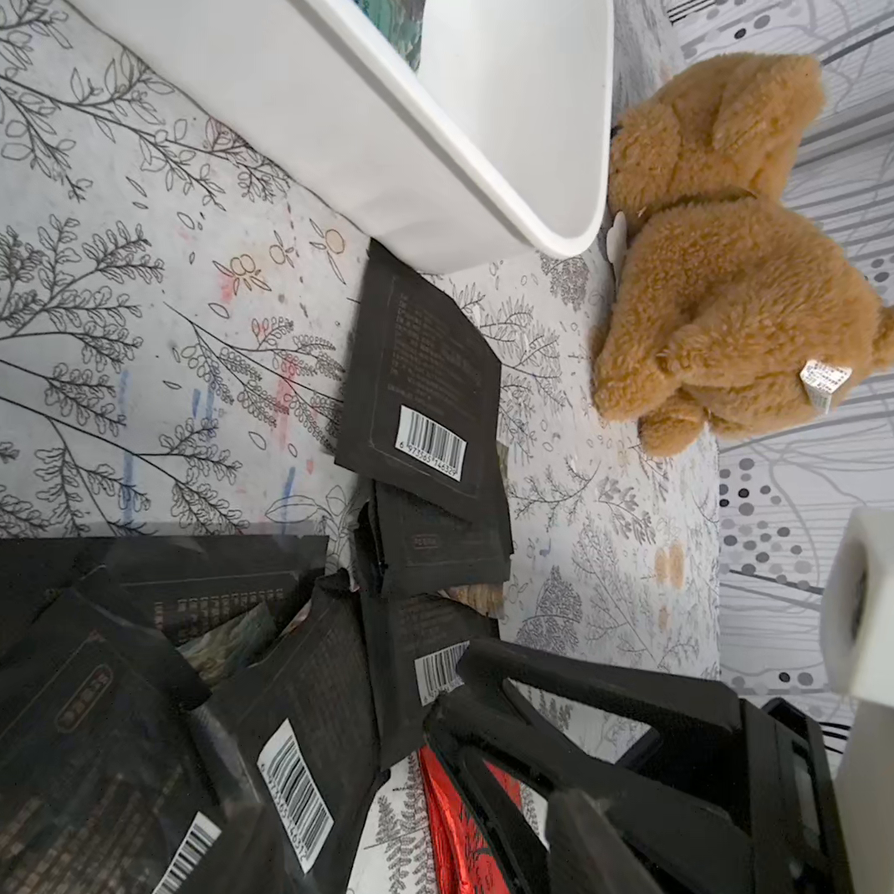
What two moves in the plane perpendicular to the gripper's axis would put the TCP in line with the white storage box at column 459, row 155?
right: 1.5 centimetres / up: 9.8 centimetres
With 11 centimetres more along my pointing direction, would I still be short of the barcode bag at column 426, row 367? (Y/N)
Y
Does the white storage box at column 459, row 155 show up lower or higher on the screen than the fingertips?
higher
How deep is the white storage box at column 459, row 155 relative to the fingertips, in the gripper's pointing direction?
11.2 centimetres
